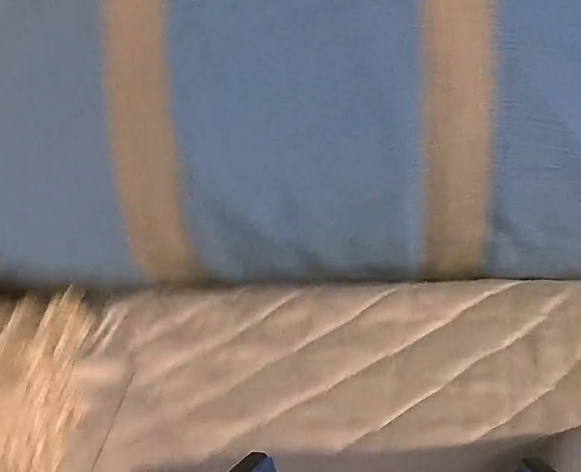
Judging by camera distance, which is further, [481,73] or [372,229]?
[372,229]

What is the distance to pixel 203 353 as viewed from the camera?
36.3cm

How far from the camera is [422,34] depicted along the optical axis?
335 millimetres

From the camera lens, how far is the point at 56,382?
0.35 m

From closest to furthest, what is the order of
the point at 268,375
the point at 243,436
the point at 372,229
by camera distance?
the point at 243,436, the point at 268,375, the point at 372,229

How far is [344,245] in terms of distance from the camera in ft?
1.28

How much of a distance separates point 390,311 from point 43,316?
247 mm

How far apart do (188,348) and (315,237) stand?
113 mm

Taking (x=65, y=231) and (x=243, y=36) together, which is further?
(x=65, y=231)

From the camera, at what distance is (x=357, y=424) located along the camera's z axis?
288 mm

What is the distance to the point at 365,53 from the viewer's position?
0.34m

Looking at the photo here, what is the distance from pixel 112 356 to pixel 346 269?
174mm

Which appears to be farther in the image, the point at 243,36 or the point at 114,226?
the point at 114,226

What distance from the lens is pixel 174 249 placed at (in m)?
0.41

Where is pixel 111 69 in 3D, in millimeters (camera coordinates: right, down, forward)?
(-125, -116, 368)

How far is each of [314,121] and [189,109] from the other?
0.08 metres

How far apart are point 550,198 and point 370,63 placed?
0.473ft

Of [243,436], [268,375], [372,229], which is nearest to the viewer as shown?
[243,436]

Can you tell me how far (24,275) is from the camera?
416mm

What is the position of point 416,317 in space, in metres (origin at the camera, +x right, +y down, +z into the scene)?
(0.079, 0.051, 0.354)

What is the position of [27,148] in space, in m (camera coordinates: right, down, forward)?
(-0.192, -0.070, 0.383)

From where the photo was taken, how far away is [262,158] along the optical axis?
0.37m

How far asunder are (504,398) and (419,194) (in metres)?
0.14
